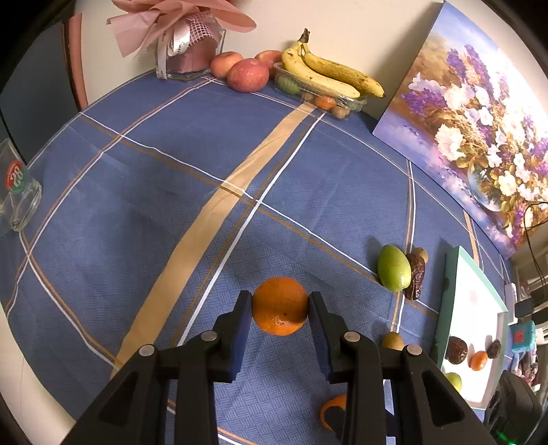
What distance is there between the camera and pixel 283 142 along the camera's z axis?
0.869 ft

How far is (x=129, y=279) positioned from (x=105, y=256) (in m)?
0.038

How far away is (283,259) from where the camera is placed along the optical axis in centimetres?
19.5

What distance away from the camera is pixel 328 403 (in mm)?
141

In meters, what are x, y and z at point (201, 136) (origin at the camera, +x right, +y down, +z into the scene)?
(-0.098, -0.136, 0.239)

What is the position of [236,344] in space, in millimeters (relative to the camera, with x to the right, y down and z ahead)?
(-16, 40, 74)

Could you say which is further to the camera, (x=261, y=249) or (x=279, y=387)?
(x=261, y=249)

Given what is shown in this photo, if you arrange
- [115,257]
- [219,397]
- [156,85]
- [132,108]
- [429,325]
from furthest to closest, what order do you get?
[156,85] → [132,108] → [429,325] → [115,257] → [219,397]

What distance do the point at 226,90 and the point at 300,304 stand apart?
0.378 metres

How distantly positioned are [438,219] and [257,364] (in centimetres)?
35.8

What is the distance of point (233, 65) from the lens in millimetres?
277

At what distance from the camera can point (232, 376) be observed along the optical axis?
62 millimetres

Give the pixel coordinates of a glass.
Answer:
[17,195]

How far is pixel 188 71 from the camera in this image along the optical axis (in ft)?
0.959

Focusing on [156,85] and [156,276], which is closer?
[156,276]

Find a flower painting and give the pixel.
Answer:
[480,130]

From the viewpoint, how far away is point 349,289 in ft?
0.648

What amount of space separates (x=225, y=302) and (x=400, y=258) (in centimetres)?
17.5

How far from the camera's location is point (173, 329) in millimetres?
146

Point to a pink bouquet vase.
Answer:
(187, 45)
